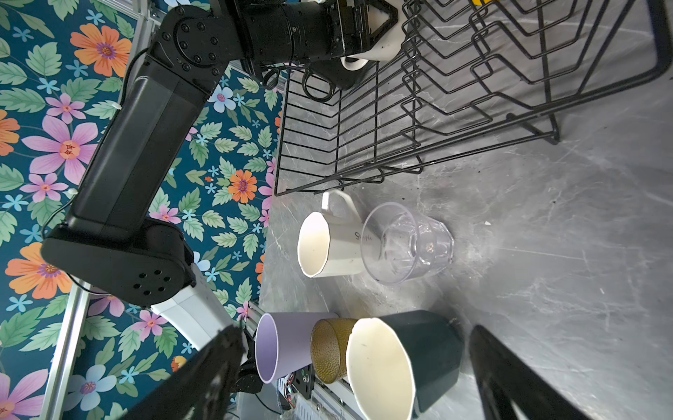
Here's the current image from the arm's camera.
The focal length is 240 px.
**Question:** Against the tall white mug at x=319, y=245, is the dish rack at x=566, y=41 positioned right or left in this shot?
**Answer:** right

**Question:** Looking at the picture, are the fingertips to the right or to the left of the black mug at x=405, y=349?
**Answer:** left

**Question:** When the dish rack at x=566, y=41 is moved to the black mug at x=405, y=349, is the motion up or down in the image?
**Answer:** down

